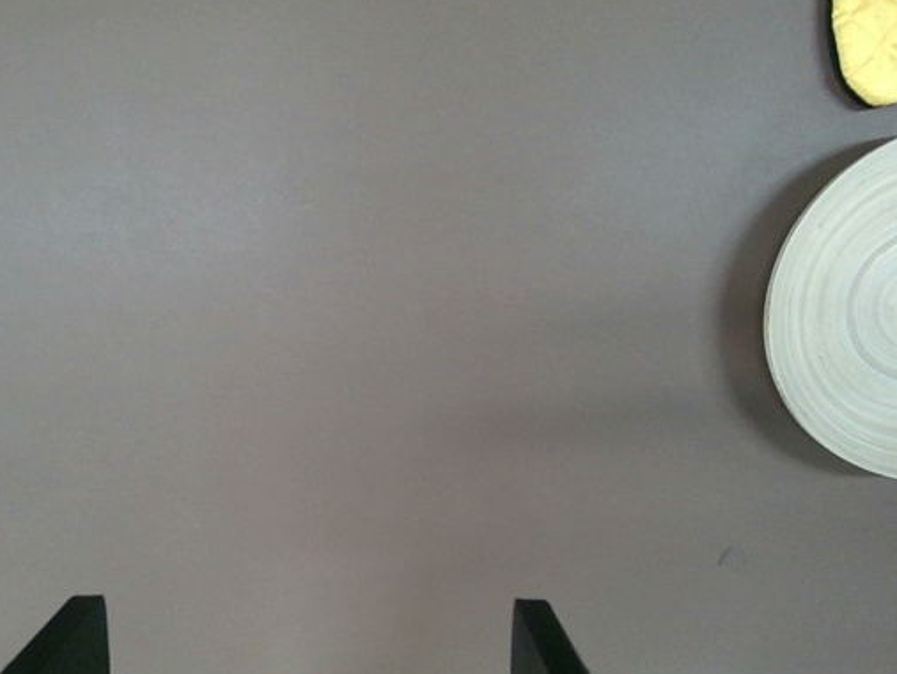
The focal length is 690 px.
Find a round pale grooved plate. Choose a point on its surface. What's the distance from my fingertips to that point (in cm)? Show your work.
Where the fingertips would meet: at (309, 640), depth ≈ 16.4 cm
Round pale grooved plate: at (841, 288), depth ≈ 58.9 cm
Forward = object depth − fingertip depth = 58.9 − 16.4 = 42.5 cm
Right of the fingertips ≈ 43.2 cm
Down from the fingertips ≈ -14.2 cm
Straight-line distance = √(forward² + right² + down²) = √(42.5² + 43.2² + (-14.2)²) = 62.2 cm
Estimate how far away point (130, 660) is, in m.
0.70
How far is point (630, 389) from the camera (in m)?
0.63
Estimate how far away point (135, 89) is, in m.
0.60
